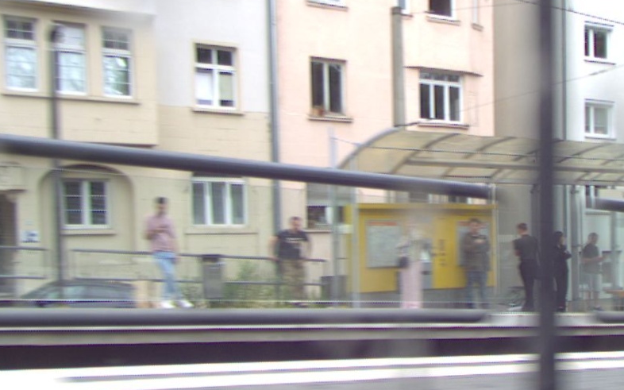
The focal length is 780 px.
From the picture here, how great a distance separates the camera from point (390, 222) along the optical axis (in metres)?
14.5

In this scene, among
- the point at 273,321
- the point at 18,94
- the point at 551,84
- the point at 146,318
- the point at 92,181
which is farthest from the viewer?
the point at 92,181

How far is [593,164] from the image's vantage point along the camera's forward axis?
53.7 ft

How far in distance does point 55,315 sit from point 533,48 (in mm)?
8613

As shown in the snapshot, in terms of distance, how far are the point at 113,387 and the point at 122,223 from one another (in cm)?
1964

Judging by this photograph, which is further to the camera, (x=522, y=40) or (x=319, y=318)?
(x=319, y=318)

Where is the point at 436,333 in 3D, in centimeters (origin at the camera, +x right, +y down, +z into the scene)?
(218, 232, 1342)

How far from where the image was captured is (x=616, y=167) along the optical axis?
57.5 feet

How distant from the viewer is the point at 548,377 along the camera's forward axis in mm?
2770

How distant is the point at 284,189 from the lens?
24099mm

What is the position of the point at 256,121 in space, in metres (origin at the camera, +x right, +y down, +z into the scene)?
(-1.63, -2.04, 23.85)

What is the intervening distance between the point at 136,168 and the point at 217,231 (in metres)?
2.83

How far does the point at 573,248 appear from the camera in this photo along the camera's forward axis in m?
2.90

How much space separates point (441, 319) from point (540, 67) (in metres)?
10.4

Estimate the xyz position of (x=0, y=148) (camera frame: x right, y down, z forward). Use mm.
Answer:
(-7907, -1082, 20805)

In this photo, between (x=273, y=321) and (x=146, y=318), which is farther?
(x=273, y=321)

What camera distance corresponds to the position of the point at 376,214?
47.1ft

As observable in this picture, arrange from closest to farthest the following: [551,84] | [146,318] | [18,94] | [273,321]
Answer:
[551,84], [146,318], [273,321], [18,94]

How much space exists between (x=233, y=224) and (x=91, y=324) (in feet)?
42.8

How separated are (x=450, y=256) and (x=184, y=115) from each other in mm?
10590

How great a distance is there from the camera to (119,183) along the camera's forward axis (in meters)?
22.4

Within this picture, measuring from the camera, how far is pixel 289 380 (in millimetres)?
3608

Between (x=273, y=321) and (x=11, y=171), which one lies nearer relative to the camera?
(x=273, y=321)
